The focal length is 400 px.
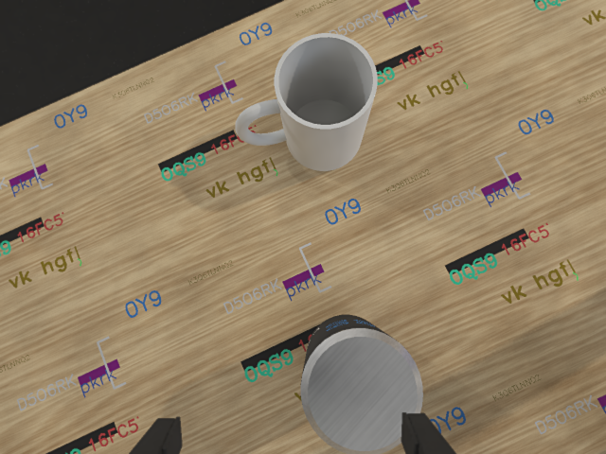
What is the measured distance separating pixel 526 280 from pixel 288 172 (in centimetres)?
22.4

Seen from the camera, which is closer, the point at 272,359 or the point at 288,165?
the point at 272,359

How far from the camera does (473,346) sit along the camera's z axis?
0.327 m

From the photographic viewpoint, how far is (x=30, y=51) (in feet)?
4.383

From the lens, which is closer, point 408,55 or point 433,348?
point 433,348

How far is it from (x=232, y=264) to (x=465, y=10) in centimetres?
32.2

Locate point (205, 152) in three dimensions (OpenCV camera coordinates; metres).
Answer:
(-0.089, -0.068, 0.362)

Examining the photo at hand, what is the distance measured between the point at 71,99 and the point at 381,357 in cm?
36.3

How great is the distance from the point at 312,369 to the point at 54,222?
0.284 meters

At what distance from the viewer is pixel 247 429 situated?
32.4cm

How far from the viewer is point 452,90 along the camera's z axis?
0.362 m

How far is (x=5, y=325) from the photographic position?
0.345 metres

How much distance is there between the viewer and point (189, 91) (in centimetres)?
37.2

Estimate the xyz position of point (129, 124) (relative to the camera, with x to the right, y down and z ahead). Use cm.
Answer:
(-16.2, -9.6, 37.0)

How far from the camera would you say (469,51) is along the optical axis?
1.206 feet

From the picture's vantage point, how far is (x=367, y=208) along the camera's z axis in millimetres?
349

